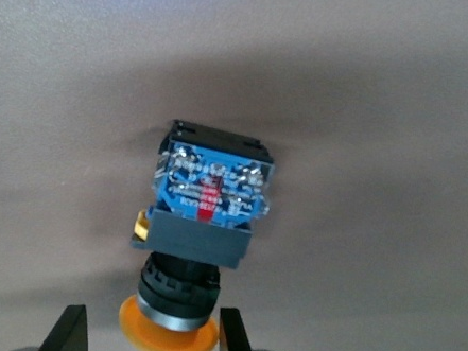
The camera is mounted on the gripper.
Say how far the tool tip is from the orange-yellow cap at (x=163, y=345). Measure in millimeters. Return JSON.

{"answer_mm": 17}

